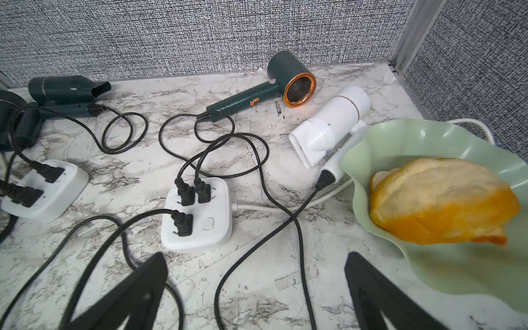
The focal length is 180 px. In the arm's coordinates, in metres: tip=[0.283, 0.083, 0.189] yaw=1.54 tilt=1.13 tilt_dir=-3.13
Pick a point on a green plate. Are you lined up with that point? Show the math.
Green plate: pixel (399, 134)
Going straight down, the gripper lands at: (269, 296)
Gap right in the picture ≈ 0.218 m
Gap up in the picture ≈ 0.199 m
Picture right, in the arm's axes = (cos(yaw), sin(yaw)) = (cos(1.54), sin(1.54)) = (0.031, 1.000)
Picture up, in the arm's axes = (-sin(yaw), cos(yaw)) = (-1.000, 0.031)
Move = gap right × picture right + gap up × picture up = 0.218 × (0.031, 1.000) + 0.199 × (-1.000, 0.031) = (-0.192, 0.224) m
Goal = tip + move = (0.283, 0.083) + (-0.192, 0.224) = (0.091, 0.307) m
Length of the move = √((-0.192)² + 0.224²) = 0.295 m
Lined up (within 0.02 m)? 0.295 ≥ 0.02, so no
